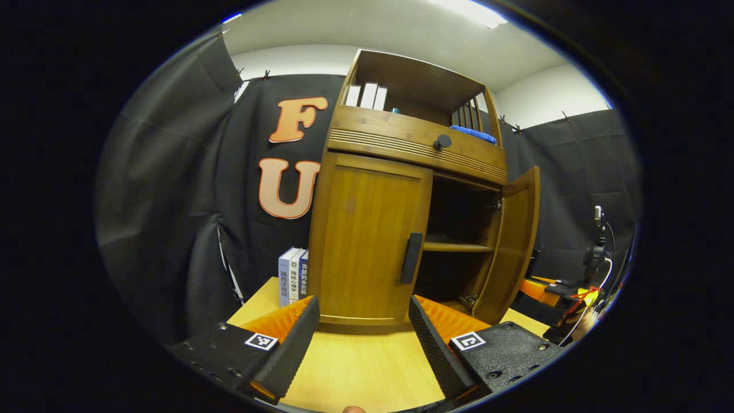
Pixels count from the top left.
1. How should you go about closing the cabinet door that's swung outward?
Push it gently from its outer edge so it swings smoothly on its hinges without slamming.
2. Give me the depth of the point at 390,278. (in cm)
43.4 centimeters
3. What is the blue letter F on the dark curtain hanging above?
The F isn't blue; it's orange, and it's above a letter U.
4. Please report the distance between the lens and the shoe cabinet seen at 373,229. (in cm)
42.4 centimeters
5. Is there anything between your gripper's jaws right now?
No, your jaws are open and don't appear to be holding anything.
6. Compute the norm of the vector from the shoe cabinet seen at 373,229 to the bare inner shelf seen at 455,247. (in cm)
25.9 centimeters
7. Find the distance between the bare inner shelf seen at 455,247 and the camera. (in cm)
47.5 centimeters
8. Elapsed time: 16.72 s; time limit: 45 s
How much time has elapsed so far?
16.72 s
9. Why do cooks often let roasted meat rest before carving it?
Resting lets the juices settle back through the meat, so less runs out when it's cut.
